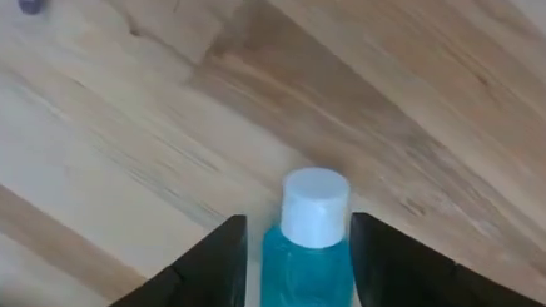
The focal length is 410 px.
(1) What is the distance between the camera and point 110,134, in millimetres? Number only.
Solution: 155
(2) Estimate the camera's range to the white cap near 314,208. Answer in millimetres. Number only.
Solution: 135
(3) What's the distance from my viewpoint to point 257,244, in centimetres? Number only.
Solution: 17
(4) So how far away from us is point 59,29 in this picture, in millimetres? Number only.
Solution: 138
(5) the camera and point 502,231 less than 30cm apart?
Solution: yes
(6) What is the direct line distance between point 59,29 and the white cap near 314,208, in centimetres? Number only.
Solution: 11
